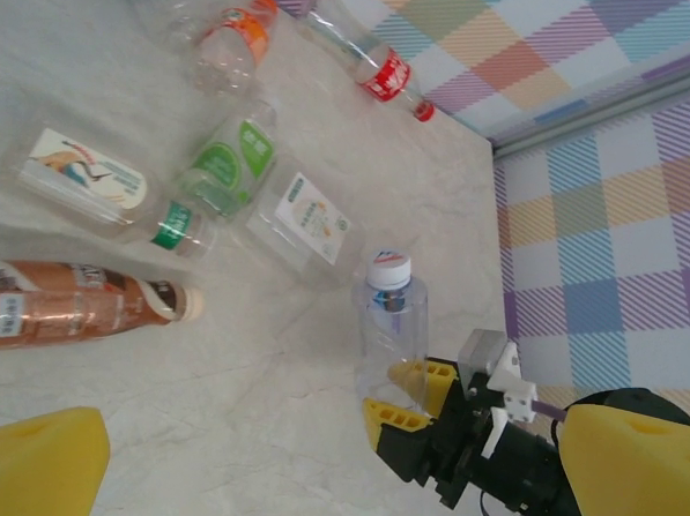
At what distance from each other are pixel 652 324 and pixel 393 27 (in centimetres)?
59.6

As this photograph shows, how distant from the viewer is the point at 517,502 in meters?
0.33

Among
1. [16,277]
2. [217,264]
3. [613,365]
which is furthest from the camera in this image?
[613,365]

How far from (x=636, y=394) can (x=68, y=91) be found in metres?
0.49

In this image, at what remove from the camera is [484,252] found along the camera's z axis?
0.80m

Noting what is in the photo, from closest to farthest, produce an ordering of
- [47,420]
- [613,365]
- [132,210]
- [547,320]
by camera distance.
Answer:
[47,420], [132,210], [613,365], [547,320]

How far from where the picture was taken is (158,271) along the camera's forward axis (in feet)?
1.31

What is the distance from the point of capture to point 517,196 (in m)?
0.92

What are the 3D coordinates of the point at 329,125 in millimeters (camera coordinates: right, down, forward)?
(-20, -172, 588)

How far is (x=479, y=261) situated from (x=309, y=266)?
379 mm

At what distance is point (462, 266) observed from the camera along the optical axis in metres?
0.75

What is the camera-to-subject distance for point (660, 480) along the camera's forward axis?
0.07 m

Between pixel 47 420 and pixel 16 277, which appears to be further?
pixel 16 277

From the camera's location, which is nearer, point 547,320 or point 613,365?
point 613,365

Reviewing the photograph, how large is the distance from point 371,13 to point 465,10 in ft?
0.41

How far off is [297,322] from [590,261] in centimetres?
56.8

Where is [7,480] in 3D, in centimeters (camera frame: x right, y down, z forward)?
(-4.9, 3.3, 6.4)

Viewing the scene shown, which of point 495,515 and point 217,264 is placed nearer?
point 217,264

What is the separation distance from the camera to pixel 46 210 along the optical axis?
1.133 ft

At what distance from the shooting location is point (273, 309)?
1.561 feet

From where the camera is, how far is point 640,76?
2.435 ft

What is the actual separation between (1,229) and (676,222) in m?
0.86

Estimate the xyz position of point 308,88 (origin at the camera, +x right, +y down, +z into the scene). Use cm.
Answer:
(-4.7, -21.5, 57.2)
